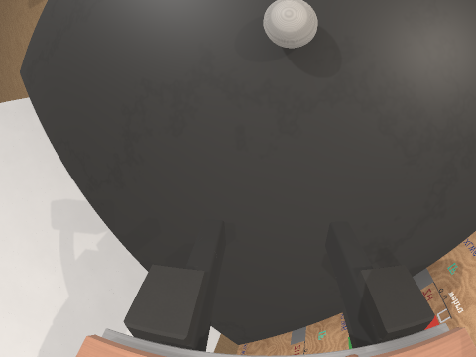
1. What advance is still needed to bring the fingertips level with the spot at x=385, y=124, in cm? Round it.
About 9 cm.
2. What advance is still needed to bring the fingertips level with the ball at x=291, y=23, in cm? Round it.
About 6 cm.
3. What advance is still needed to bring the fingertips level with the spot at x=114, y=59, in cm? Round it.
About 14 cm.
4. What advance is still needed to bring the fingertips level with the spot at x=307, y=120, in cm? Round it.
About 10 cm.
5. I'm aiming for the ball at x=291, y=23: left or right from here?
Pretty sure it's right.
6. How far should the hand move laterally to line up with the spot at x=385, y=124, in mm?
From here, 102 mm right.
